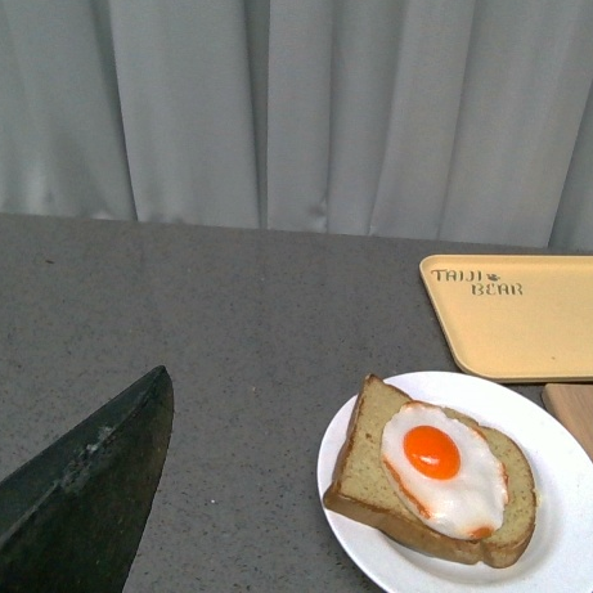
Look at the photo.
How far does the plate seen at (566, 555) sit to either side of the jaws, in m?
Right: 0.138 meters.
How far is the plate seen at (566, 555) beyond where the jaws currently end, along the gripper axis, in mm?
120 millimeters.
